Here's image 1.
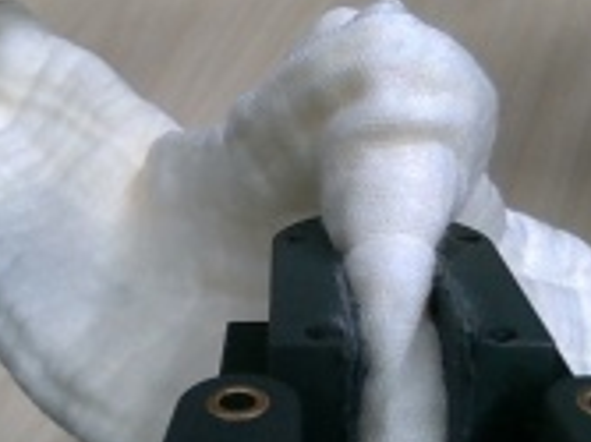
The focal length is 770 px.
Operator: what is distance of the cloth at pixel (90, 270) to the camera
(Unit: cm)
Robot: 15.3 cm
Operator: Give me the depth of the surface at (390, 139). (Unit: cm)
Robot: 10.7 cm
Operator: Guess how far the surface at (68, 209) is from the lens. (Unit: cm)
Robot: 16.4 cm
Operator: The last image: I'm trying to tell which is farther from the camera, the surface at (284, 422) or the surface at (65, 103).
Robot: The surface at (65, 103)
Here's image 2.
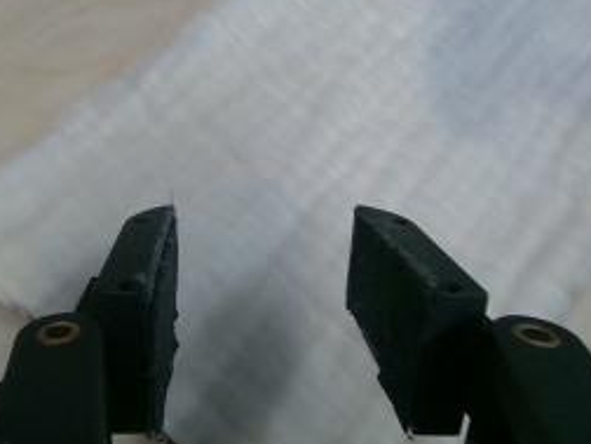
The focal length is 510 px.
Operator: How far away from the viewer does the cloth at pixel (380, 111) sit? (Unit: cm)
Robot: 17.1 cm
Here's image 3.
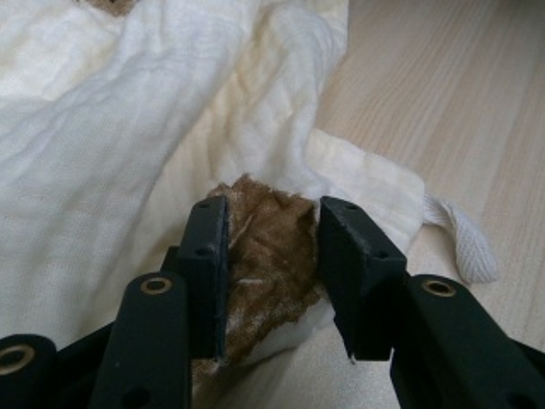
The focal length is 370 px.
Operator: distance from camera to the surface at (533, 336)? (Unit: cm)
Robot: 12.0 cm
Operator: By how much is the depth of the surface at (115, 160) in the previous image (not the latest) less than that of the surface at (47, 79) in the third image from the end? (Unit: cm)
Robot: 3.8 cm
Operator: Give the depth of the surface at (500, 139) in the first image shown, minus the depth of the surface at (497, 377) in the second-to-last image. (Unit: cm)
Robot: 31.2 cm
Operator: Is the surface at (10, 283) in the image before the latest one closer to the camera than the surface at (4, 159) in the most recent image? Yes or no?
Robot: No
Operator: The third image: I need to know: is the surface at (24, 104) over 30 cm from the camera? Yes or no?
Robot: No
